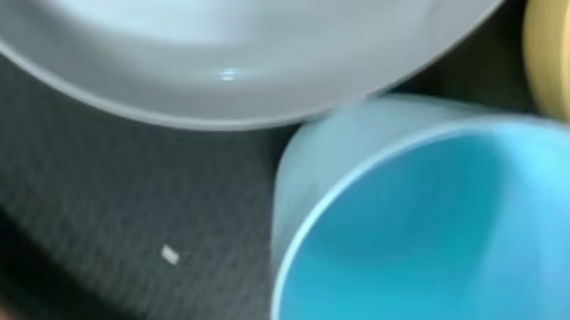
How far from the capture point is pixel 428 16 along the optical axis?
183mm

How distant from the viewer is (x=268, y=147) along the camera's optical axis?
20.0 centimetres

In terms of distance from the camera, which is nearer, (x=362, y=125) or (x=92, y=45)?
(x=362, y=125)

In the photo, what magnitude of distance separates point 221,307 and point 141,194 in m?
0.05

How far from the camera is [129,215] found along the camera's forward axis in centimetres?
20.1

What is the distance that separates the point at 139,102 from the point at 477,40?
0.10 metres

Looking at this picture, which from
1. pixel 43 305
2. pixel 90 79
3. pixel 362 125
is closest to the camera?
pixel 362 125

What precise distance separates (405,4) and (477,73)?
0.112 ft

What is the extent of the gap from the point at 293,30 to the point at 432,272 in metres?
0.08

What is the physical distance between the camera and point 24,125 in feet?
0.62

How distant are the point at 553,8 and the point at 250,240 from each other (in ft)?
0.35

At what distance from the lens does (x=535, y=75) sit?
18.5 centimetres

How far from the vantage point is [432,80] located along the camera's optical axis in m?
0.20

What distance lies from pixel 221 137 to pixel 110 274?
6.0cm

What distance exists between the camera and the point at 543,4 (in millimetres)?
173

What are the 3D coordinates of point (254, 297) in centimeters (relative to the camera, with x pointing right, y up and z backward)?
(-1.1, -4.6, -21.5)

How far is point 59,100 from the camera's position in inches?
7.37

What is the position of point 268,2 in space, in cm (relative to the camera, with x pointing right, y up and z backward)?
(-0.5, 4.6, -18.6)

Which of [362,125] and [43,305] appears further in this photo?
[43,305]

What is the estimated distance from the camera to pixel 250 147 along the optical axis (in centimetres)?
20.0

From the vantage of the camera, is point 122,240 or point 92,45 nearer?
point 92,45

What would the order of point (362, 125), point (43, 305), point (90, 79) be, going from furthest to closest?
point (43, 305)
point (90, 79)
point (362, 125)

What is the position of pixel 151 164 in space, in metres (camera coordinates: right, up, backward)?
(-0.043, -0.002, -0.197)
